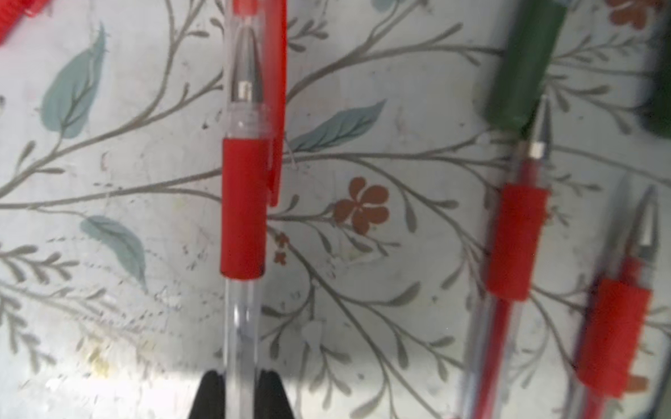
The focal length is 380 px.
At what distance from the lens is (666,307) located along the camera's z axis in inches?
5.52

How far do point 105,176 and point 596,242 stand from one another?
14.6cm

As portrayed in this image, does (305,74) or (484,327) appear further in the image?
(484,327)

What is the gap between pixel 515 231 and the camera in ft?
0.39

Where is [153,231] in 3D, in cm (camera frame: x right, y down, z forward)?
(-5.5, 0.6, 10.6)

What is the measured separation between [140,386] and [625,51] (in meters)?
0.17

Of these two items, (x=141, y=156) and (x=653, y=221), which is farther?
(x=653, y=221)

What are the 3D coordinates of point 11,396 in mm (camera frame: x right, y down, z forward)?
(-101, 55, 104)

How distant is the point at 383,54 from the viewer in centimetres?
11.3

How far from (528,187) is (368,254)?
4.5cm

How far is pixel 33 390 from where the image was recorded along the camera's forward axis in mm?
105

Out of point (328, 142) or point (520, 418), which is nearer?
point (328, 142)

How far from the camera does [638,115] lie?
5.09 inches

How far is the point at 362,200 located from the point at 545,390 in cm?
7.8

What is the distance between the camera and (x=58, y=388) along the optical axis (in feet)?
0.35

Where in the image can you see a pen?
(241, 222)

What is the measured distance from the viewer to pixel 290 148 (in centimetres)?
11.1

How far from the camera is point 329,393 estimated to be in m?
0.12
